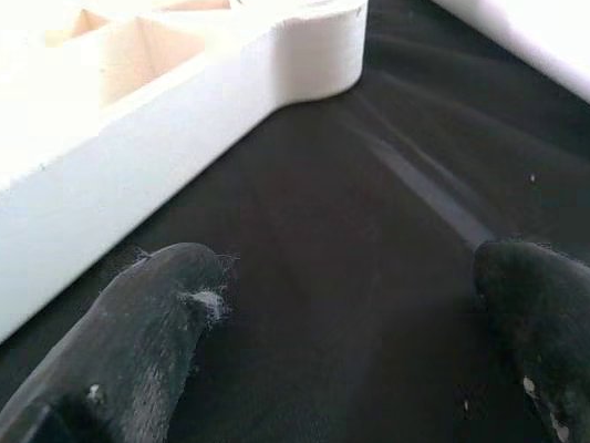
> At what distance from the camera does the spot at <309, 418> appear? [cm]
About 8.8 cm from the camera.
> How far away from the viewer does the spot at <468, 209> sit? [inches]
It's roughly 5.0 in from the lens.
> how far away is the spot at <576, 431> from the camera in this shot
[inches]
About 2.5 in.
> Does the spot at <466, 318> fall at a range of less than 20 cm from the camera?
yes
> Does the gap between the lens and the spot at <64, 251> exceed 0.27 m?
no
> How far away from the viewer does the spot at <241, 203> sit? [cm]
Depth: 13.6 cm.
